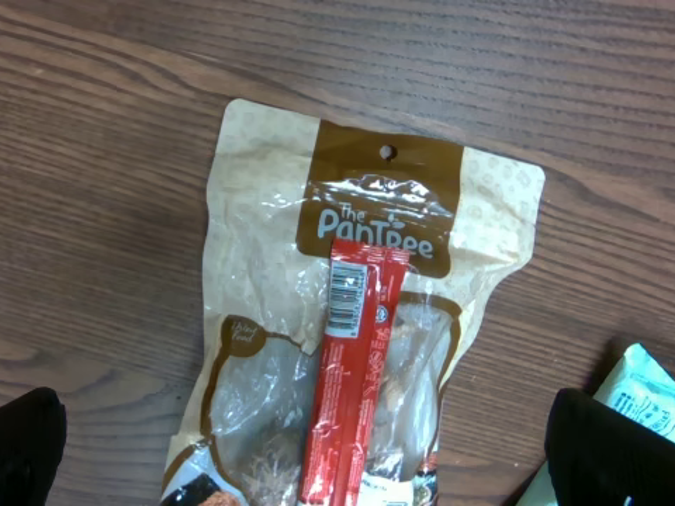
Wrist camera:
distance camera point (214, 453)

0.221 m

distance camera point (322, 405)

0.205 m

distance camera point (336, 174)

0.204 m

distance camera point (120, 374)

0.232 m

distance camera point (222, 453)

0.221 m

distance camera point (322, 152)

0.207 m

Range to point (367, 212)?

0.204 m

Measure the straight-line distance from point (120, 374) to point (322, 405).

0.112 m

